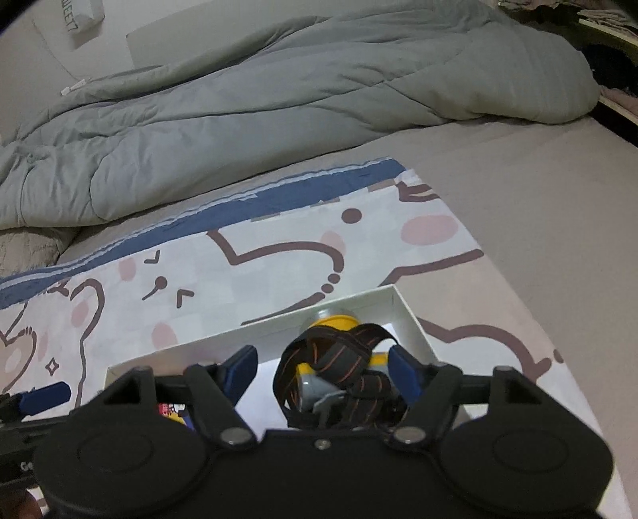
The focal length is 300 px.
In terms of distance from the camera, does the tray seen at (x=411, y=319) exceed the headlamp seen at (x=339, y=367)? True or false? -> True
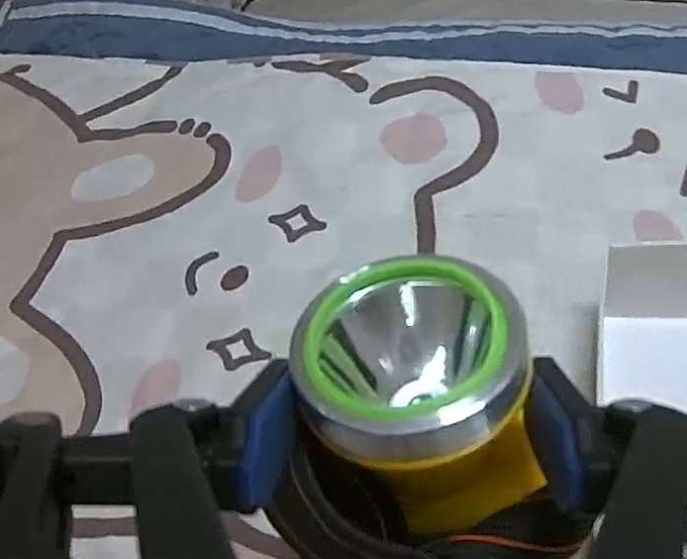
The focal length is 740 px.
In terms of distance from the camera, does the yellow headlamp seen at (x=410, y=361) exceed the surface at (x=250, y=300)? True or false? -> False
